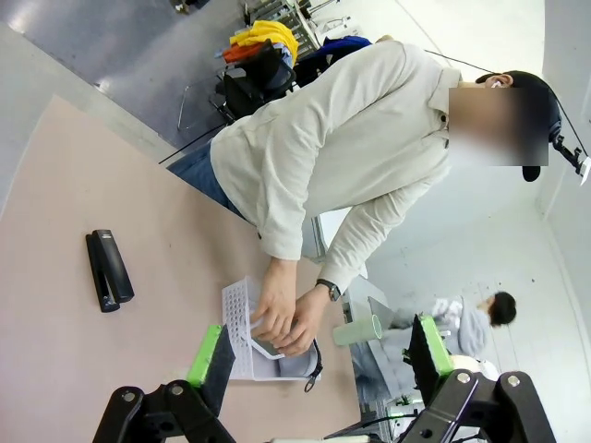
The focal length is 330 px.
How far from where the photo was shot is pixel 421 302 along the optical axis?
11.751ft

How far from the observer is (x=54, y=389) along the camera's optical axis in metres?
0.31

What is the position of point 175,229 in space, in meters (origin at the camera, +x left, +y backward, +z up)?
(0.252, -0.632, 0.018)

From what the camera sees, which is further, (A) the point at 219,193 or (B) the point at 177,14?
(B) the point at 177,14

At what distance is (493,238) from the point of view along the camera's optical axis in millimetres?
3346

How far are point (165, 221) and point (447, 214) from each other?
3.38m

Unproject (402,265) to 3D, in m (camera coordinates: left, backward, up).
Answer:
(-1.212, -3.911, -0.328)

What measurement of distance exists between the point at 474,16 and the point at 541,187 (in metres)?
1.83

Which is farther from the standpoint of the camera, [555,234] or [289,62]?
[555,234]

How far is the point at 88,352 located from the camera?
0.38 meters

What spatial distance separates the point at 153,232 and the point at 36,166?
251 mm

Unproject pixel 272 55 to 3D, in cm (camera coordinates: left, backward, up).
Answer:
(20.2, -204.6, 125.2)

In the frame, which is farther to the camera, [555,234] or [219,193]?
[555,234]

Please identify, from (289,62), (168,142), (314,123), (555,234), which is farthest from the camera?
(555,234)

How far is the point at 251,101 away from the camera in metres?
2.04

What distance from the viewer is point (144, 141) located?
1.52m

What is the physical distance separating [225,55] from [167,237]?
208.6 centimetres

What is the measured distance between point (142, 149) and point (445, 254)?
10.921 feet

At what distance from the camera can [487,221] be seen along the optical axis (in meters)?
3.47

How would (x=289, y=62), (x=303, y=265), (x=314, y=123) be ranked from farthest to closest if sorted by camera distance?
(x=289, y=62) > (x=303, y=265) > (x=314, y=123)

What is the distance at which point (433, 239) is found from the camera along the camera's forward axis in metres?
3.83

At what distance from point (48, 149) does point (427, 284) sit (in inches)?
148.68

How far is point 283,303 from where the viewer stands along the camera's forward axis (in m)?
0.61
